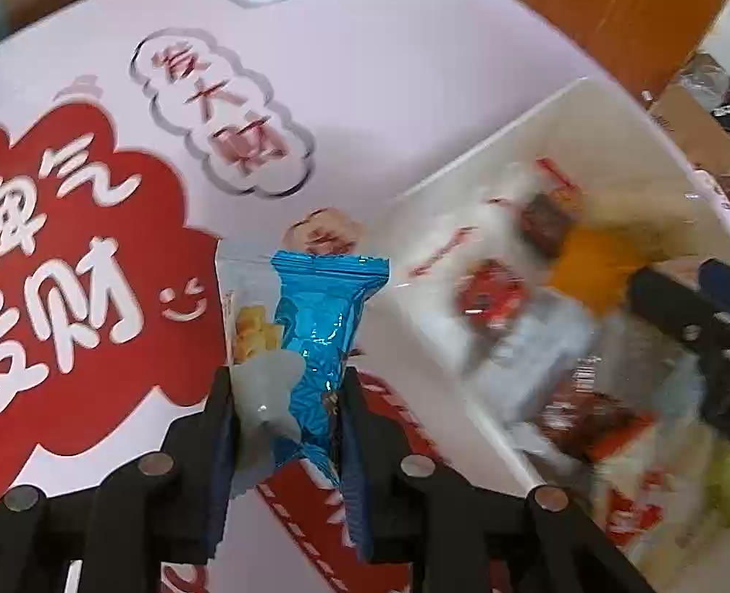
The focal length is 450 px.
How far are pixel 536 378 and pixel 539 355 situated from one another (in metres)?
0.012

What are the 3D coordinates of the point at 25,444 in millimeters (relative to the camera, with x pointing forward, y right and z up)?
(190, -188, -90)

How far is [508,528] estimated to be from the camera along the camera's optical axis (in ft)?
0.232

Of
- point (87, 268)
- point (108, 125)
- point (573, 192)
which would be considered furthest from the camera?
point (573, 192)

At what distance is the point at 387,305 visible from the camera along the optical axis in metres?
0.255

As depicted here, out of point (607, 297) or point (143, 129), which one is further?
point (143, 129)

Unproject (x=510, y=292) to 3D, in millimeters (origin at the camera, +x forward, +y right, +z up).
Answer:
(245, 84, 2)

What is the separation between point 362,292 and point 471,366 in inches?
5.66

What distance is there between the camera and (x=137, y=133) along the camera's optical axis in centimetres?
27.9

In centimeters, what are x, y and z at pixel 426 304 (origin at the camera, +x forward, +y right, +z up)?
(25.9, 3.6, -0.5)

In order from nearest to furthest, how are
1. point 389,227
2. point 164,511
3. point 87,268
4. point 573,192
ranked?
point 164,511 < point 389,227 < point 87,268 < point 573,192

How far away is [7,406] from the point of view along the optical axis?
194mm

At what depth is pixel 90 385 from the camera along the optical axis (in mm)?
212

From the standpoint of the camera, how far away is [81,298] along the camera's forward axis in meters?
0.229

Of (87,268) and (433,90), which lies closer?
(87,268)

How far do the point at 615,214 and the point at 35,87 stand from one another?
1.512 feet

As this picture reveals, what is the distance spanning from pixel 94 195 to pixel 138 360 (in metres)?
0.124

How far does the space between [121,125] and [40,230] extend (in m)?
0.103

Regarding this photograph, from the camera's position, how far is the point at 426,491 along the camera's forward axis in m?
0.074

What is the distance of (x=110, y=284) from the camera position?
236 millimetres

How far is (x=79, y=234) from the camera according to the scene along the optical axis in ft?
0.796

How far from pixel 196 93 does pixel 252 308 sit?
0.262 m

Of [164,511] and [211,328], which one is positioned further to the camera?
[211,328]
